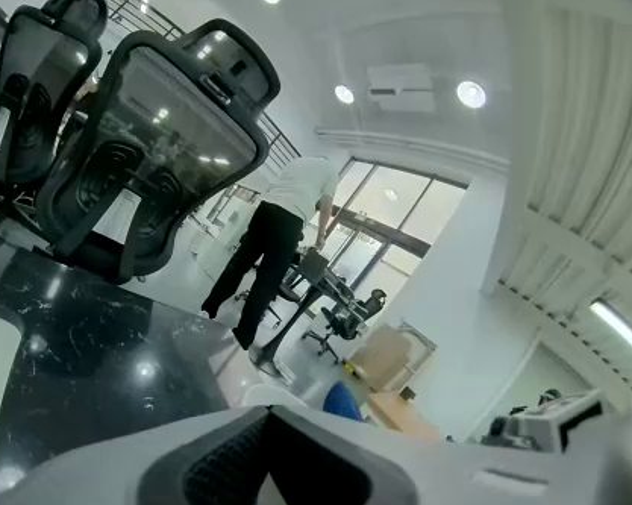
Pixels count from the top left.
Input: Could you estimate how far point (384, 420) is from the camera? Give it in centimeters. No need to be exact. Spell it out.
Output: Ninety centimetres
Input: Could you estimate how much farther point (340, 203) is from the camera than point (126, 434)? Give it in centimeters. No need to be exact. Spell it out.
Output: Five hundred sixty-eight centimetres
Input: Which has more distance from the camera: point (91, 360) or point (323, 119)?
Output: Point (323, 119)
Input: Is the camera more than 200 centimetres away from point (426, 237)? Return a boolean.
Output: True
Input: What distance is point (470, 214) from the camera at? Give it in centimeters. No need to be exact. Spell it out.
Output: Four hundred two centimetres
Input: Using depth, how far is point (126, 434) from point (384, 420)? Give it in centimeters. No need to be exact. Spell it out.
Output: One hundred fourteen centimetres
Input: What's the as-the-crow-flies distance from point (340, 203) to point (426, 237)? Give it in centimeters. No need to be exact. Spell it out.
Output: Two hundred twenty centimetres
